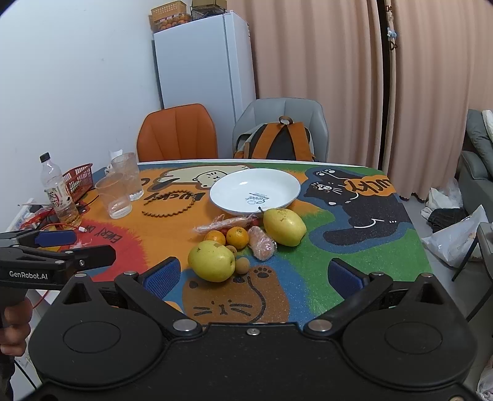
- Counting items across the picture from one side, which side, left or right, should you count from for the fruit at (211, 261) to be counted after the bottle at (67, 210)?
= left
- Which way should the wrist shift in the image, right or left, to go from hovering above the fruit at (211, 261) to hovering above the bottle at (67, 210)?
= left
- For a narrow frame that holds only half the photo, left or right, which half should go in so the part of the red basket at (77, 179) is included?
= left
